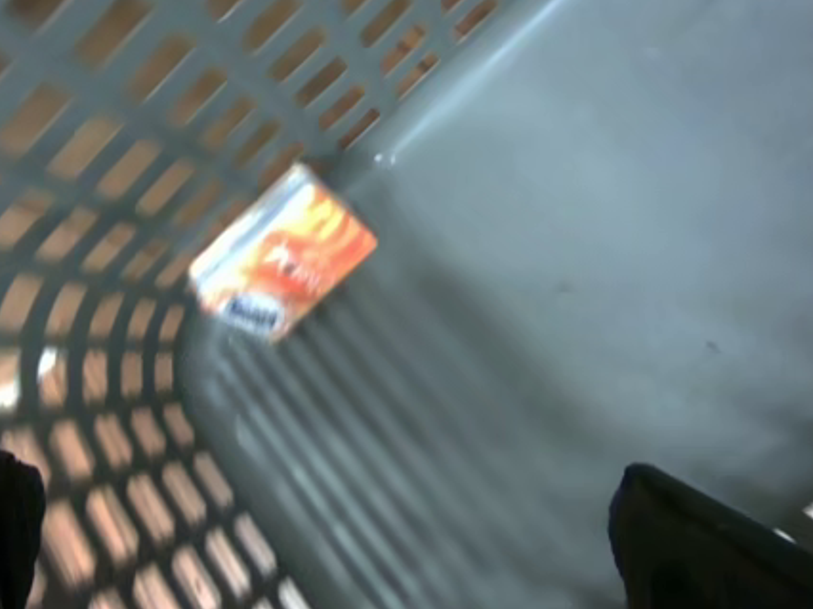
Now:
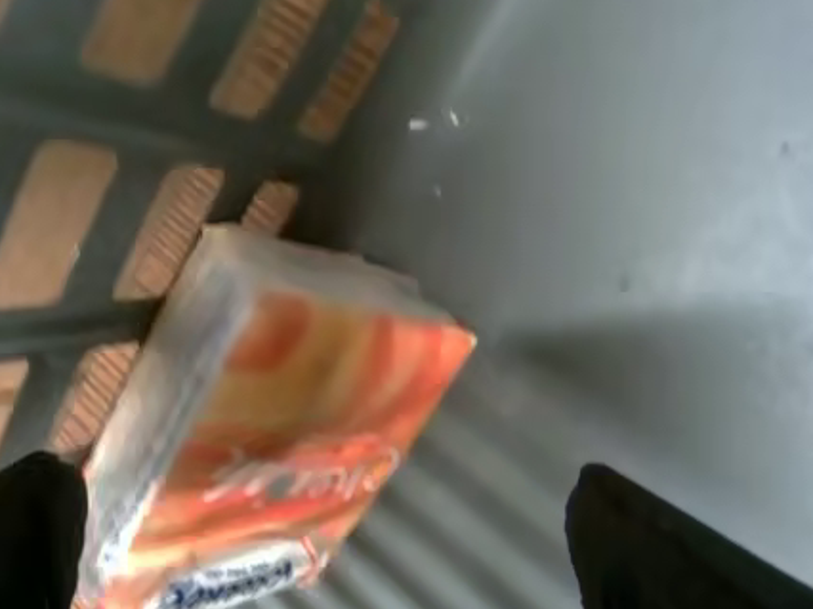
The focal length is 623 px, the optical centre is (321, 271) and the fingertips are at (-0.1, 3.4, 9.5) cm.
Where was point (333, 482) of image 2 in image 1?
[307, 279]
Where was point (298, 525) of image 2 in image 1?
[287, 296]
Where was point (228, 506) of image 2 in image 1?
[269, 269]
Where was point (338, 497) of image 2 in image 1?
[306, 289]
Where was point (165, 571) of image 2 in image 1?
[234, 291]
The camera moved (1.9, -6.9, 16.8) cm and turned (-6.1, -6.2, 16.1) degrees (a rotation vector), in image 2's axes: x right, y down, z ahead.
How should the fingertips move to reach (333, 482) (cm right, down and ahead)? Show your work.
In image 1: (307, 279)
Lens distortion: small
Corrected for the turn = (307, 279) rotated by (6.1, 6.2, -16.1) degrees = (367, 207)
Shift in y = 207 − 482 = -275 px
Pixels from centre = 207 − 271 = -64 px
Depth = (focal length × move down − pixels from centre × move ahead) / shift = (623 × (-6.9) − (-64) × 16.8) / (-275) = (-4298.7 − (-1075.2)) / (-275) = -3223.5 / (-275) = 11.7 cm
Right of the camera = (x − centre x) × depth / focal length = (333 − 321) × 11.7 / 623 = 0.2 cm
Down from the camera = (y − centre y) × depth / focal length = (482 − 271) × 11.7 / 623 = 4.0 cm
From the fingertips = (right, down, depth) − fingertips = (0.2, 4.0, 11.7) − (-0.1, 3.4, 9.5) = (0.3, 0.6, 2.2) cm
Between the fingers? no
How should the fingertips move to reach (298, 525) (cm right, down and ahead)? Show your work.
In image 1: (287, 296)
Lens distortion: small
Corrected for the turn = (287, 296) rotated by (6.1, 6.2, -16.1) degrees = (353, 229)
Shift in y = 229 − 525 = -296 px
Pixels from centre = 229 − 271 = -42 px
Depth = (focal length × move down − pixels from centre × move ahead) / shift = (623 × (-6.9) − (-42) × 16.8) / (-296) = (-4298.7 − (-705.6)) / (-296) = -3593.1 / (-296) = 12.1 cm
Right of the camera = (x − centre x) × depth / focal length = (298 − 321) × 12.1 / 623 = -0.4 cm
Down from the camera = (y − centre y) × depth / focal length = (525 − 271) × 12.1 / 623 = 4.9 cm
From the fingertips = (right, down, depth) − fingertips = (-0.4, 4.9, 12.1) − (-0.1, 3.4, 9.5) = (-0.3, 1.5, 2.6) cm
Between the fingers? no
